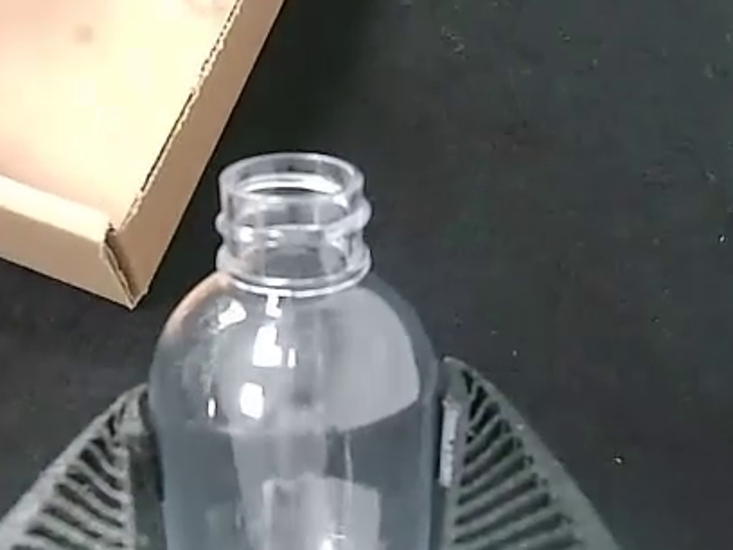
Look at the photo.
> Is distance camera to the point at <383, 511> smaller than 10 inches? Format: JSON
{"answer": true}
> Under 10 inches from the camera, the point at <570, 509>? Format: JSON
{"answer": true}
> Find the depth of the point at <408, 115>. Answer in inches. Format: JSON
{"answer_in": 9.8}
